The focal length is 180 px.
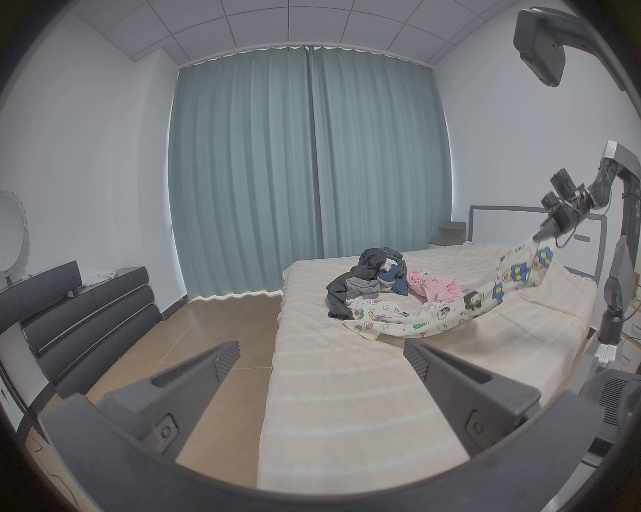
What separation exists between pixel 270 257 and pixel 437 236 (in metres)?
2.04

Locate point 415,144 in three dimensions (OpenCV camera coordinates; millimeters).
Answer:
(1075, -1265, 1635)

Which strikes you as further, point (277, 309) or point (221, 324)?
point (277, 309)

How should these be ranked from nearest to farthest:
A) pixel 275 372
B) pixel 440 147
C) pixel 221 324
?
pixel 275 372
pixel 221 324
pixel 440 147

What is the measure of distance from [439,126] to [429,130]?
224 millimetres

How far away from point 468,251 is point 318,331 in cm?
150.1

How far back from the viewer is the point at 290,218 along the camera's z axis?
1.68m

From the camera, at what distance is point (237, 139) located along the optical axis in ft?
4.76

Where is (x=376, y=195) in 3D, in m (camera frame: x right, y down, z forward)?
(0.573, -0.619, 1.693)

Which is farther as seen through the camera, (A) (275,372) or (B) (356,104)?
(B) (356,104)

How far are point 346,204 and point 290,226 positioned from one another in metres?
0.60

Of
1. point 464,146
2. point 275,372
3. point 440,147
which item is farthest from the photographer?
point 440,147

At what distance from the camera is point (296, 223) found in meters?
1.68

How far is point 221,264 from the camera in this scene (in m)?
1.73

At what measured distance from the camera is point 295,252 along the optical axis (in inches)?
68.71

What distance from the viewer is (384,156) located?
1.63 meters

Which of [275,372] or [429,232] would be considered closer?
[275,372]

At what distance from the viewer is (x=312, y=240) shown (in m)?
1.72

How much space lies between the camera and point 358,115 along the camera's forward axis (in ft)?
4.96

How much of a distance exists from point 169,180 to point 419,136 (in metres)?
2.83

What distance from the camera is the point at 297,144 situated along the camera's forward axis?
1.52 m

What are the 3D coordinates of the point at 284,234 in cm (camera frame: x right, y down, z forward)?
(-35.9, -21.2, 170.3)

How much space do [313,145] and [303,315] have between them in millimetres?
1584
